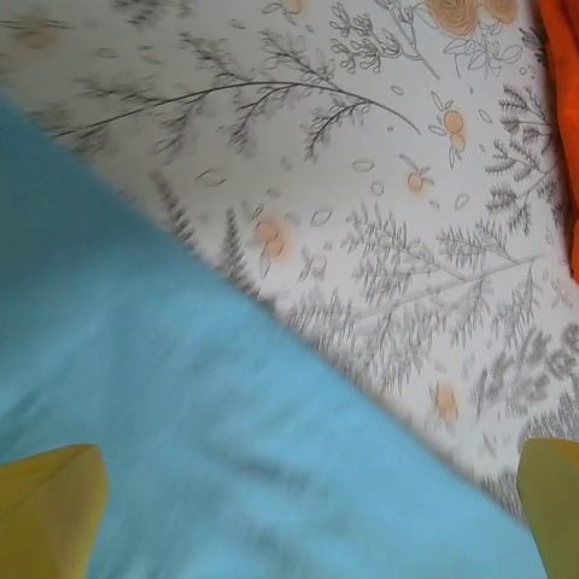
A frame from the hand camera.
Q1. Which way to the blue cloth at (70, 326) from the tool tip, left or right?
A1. left

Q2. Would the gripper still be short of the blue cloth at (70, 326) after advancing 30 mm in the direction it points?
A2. Yes.

